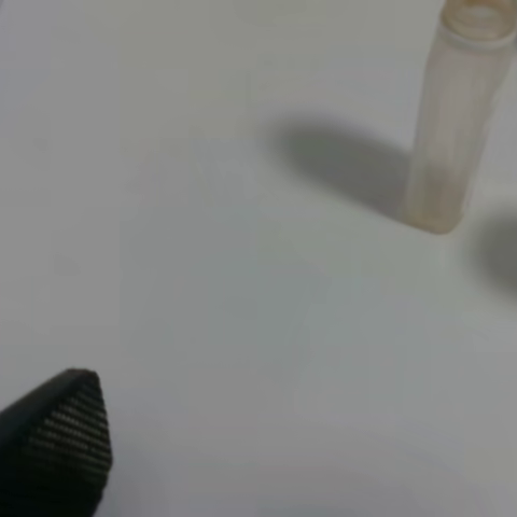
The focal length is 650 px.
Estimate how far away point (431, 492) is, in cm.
33.3
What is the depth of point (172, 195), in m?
0.452
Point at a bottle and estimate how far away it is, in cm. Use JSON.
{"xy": [471, 54], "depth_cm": 34.3}
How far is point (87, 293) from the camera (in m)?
0.397
